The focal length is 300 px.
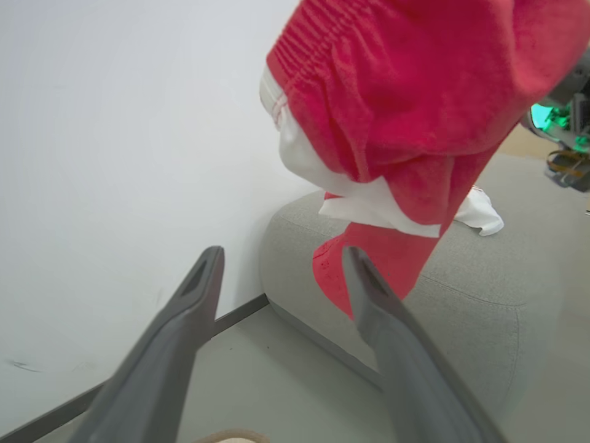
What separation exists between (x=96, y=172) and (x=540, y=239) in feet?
2.44

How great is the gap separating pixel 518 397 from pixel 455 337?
0.12 m

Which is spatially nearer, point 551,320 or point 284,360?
point 551,320

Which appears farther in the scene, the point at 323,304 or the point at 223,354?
the point at 223,354

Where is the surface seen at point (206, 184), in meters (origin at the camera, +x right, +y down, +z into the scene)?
(-0.177, -0.073, 0.605)

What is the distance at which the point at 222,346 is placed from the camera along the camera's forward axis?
0.73 metres

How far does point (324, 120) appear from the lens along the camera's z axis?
0.340 ft

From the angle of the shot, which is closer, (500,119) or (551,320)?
(500,119)

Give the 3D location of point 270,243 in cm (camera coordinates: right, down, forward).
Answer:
(-5.5, 5.1, 68.0)

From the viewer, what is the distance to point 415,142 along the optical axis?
10.1 cm

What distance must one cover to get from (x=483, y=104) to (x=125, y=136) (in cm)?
51.8

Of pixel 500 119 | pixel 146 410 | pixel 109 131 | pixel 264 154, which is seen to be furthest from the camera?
pixel 264 154

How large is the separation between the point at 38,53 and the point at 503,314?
2.291 feet

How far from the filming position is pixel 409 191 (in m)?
0.12

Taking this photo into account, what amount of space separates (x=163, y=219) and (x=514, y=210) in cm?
68.2

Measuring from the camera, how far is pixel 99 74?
425 mm

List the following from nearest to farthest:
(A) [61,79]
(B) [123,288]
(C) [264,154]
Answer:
1. (A) [61,79]
2. (B) [123,288]
3. (C) [264,154]

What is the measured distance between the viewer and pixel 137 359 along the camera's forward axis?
6.1 cm

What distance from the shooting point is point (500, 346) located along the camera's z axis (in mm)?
398

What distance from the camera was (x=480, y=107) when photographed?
0.296 feet

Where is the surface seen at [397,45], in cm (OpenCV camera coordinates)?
(3.1, -5.3, 9.0)

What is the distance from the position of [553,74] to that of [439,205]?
0.183ft

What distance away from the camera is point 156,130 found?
50.7 centimetres
